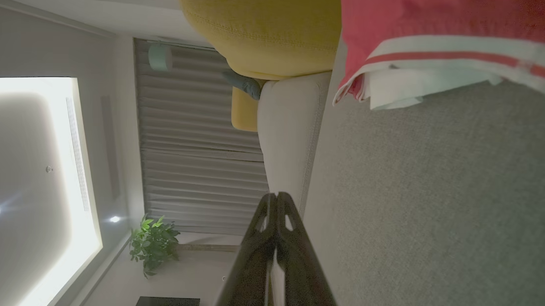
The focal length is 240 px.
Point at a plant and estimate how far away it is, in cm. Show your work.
Position in the image: (154, 241)
Edges: (131, 257), (173, 229)
Size in the image = √((173 − 131)² + (257 − 229)²) = 50 px
Actual size ≈ 70.8 cm
Depth = focal length × actual size ÷ size in the image = 240 × 70.8 ÷ 50 = 339.8 cm
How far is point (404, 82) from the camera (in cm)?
13.7
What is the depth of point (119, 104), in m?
3.483
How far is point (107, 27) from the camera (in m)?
2.589
